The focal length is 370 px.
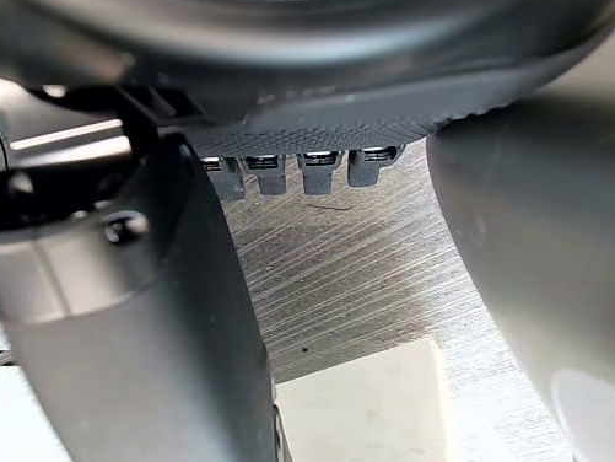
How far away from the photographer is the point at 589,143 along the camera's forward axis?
8.9 centimetres

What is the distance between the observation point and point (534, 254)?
0.095 meters

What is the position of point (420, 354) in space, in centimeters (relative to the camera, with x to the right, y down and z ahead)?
(21.2, 23.4, 70.3)

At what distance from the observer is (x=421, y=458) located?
1.883 ft

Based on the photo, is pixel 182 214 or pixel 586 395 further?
pixel 586 395

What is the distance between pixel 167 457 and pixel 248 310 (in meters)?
0.032

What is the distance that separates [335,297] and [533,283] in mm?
604

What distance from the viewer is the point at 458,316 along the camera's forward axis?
2.267 ft

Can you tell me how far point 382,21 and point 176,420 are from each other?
0.220 ft

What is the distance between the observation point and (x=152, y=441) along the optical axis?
0.058m

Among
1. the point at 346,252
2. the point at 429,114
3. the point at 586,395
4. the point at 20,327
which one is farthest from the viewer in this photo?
the point at 346,252

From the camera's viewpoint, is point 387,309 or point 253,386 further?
point 387,309

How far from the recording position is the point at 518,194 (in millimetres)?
96

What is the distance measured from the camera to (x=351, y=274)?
0.664 metres

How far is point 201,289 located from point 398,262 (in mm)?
609

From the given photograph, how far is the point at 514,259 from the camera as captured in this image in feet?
0.325

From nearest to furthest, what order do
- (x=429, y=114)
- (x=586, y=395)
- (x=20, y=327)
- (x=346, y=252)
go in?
(x=20, y=327), (x=429, y=114), (x=586, y=395), (x=346, y=252)

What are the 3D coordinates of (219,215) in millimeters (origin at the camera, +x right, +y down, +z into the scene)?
(-18, -3, 76)

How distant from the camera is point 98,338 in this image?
50 millimetres

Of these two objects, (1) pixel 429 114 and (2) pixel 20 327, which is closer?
(2) pixel 20 327

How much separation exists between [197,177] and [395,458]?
66.4 centimetres

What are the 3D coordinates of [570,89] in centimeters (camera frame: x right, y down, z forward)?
(6.5, -3.5, 9.4)
